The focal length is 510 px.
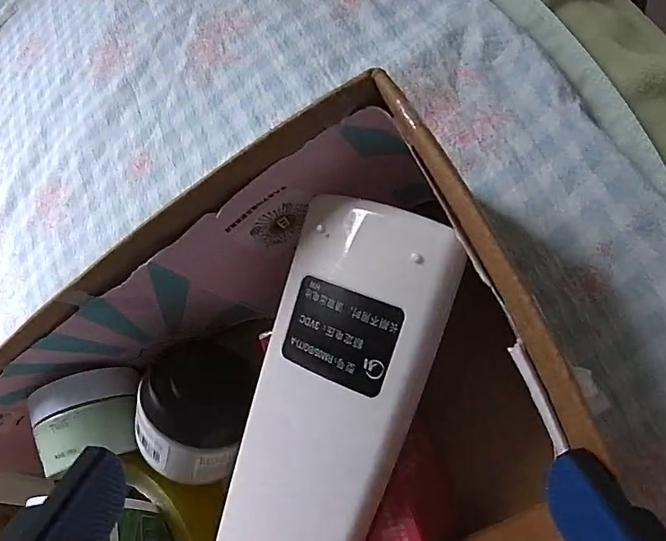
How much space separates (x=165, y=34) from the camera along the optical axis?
0.317 meters

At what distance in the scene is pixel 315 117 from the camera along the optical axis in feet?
0.466

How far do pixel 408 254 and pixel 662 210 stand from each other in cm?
11.5

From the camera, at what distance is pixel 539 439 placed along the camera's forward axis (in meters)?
0.175

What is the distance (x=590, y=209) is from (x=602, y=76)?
0.217ft

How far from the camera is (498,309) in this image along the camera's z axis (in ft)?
0.633

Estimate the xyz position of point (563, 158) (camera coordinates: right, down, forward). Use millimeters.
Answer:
(98, -49, 196)

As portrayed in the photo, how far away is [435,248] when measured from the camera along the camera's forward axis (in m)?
0.149

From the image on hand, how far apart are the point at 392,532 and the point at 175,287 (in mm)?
122

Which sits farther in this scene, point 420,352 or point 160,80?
point 160,80

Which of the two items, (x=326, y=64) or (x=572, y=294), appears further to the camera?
(x=326, y=64)

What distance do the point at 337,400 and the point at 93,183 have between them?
0.252 m

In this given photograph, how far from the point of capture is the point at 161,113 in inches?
11.92

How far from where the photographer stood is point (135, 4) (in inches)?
13.30

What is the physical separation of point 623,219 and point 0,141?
0.491m

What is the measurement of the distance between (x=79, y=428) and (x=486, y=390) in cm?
18.0

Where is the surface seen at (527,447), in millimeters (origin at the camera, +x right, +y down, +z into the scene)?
(76, 68, 177)

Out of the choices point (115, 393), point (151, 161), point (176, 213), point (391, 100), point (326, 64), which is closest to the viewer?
point (391, 100)

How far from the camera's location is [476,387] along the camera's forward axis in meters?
0.191

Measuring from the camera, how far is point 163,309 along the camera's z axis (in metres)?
0.200

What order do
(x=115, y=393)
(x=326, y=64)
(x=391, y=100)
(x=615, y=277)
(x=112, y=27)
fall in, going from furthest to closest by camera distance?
(x=112, y=27)
(x=326, y=64)
(x=115, y=393)
(x=615, y=277)
(x=391, y=100)

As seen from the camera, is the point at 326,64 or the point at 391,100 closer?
the point at 391,100

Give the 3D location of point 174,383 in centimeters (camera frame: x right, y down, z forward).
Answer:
(-6.7, 4.7, 20.3)
